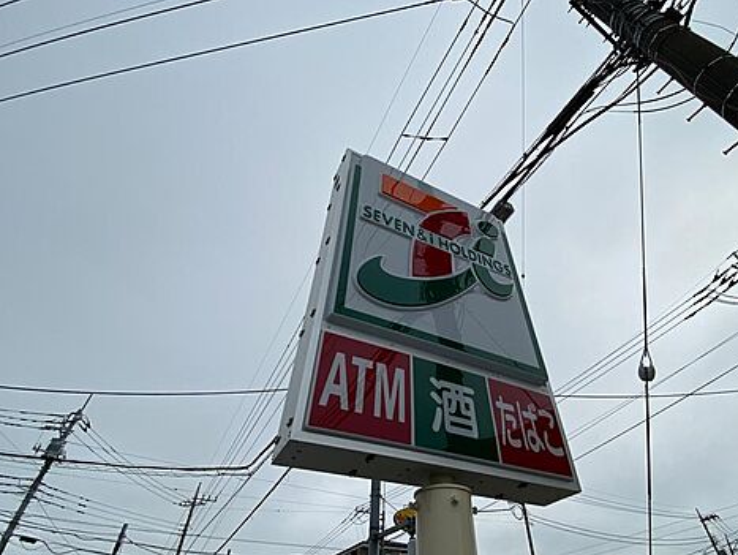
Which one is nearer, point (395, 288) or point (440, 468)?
point (440, 468)

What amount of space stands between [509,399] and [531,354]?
0.55m

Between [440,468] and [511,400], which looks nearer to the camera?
[440,468]

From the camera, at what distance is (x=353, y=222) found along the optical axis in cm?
322

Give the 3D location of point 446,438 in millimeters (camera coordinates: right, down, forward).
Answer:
(407, 845, 2213)

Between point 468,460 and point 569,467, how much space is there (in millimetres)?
789

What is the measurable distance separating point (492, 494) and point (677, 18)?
3965 millimetres

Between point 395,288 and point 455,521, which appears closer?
point 455,521

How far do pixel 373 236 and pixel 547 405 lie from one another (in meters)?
1.71

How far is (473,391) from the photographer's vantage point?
8.47ft

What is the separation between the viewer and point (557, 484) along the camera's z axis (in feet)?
7.63

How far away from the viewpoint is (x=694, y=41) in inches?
122

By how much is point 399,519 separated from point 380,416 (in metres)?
7.15

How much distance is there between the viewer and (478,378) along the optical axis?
268 cm

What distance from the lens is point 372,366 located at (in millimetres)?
2369

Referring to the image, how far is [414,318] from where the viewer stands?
2758 millimetres

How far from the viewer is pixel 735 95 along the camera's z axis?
2590 millimetres

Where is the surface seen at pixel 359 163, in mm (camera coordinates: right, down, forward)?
(-68, -966, 3805)

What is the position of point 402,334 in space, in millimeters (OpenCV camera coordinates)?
(206, 349, 2600)

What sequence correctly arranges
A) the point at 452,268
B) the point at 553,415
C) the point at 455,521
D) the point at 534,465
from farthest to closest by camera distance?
the point at 452,268, the point at 553,415, the point at 534,465, the point at 455,521

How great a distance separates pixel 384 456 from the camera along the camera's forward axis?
1997 mm

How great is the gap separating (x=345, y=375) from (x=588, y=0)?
457 cm

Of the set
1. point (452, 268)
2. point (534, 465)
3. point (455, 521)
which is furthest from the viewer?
point (452, 268)
